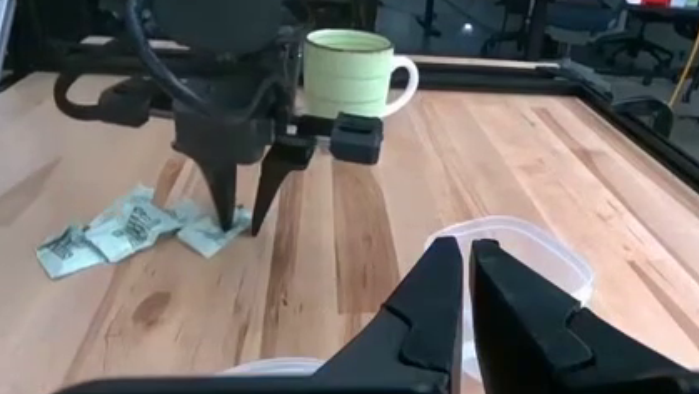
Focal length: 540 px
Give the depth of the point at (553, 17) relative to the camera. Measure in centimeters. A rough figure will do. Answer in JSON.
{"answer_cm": 270}
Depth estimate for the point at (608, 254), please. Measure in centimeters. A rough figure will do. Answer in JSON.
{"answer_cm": 40}
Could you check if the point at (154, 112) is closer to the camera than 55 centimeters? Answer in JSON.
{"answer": true}
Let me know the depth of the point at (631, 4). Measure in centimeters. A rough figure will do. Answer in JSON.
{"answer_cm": 239}
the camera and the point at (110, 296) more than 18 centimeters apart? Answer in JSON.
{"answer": true}
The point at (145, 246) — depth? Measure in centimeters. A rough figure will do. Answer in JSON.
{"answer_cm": 39}
